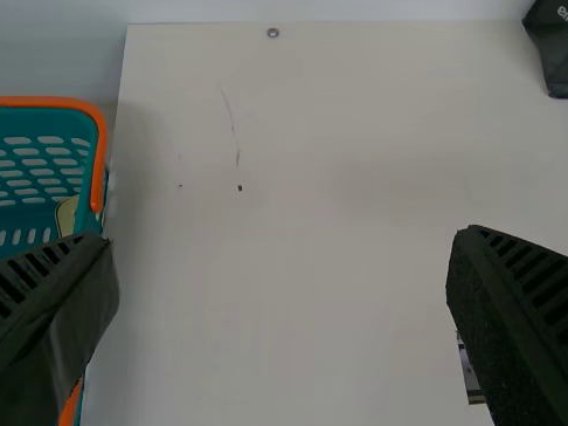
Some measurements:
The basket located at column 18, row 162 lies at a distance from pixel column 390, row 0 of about 45.9cm.
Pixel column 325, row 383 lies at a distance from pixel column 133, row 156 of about 28.5cm.
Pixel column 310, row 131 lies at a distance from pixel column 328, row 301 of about 18.1cm.
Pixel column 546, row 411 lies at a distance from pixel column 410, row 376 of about 33.6cm.
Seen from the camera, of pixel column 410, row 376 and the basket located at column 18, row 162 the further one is the basket located at column 18, row 162.
